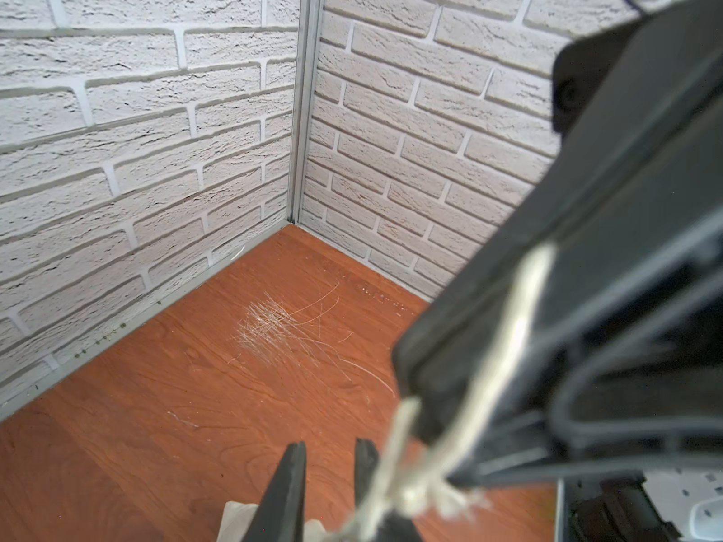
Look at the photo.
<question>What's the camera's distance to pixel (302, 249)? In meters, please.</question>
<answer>0.739m.</answer>
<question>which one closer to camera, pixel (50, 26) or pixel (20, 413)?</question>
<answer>Pixel (50, 26).</answer>
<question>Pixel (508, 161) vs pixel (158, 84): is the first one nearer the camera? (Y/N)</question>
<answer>N.</answer>
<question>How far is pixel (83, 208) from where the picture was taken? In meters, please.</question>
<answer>0.379m.</answer>
